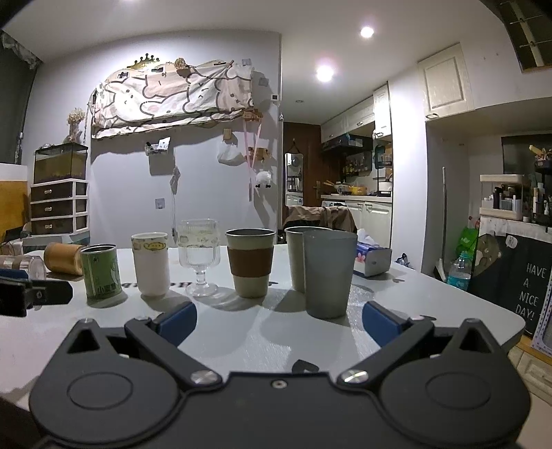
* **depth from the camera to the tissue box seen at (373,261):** 0.48 metres.
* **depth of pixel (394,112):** 1.77 metres.
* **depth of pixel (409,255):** 1.74 metres.
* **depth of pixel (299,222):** 1.40 metres.
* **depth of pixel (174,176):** 1.24 metres.
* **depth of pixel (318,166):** 3.53 metres.
